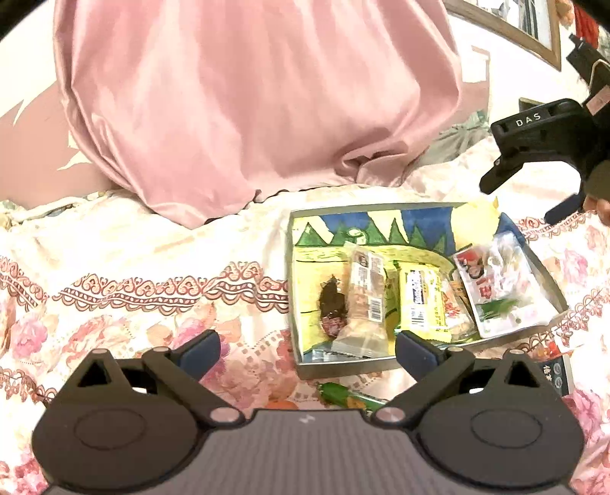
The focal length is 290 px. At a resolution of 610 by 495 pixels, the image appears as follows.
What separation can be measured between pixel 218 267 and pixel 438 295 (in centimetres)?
26.5

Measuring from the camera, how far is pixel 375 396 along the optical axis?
0.784ft

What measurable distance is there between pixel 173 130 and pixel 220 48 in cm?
20.4

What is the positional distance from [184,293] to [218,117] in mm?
421

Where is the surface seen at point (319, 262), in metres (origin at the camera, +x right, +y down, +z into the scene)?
(0.014, -0.003, 0.381)

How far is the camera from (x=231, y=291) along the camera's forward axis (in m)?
0.313

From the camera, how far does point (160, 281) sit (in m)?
0.341

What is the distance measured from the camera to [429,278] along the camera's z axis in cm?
30.1

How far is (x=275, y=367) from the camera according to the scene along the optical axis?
0.863 feet

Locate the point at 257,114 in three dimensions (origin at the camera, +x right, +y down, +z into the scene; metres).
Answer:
(-0.109, -0.321, 0.536)

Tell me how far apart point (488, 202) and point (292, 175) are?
1.474 ft

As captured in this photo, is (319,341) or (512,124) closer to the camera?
(512,124)

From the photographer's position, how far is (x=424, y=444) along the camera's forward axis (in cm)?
4.7

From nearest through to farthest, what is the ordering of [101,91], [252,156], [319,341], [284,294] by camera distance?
[319,341] < [284,294] < [101,91] < [252,156]

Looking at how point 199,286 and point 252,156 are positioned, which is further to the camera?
point 252,156

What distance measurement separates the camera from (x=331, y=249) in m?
0.400

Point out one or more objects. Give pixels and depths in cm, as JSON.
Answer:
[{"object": "tray", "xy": [294, 305], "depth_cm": 30.0}, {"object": "floral bedspread", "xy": [134, 267], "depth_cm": 35.5}, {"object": "white-and-red pouch", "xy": [496, 284], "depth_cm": 30.5}, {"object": "yellow bar", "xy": [419, 301], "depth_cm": 27.7}]

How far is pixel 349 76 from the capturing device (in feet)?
1.574
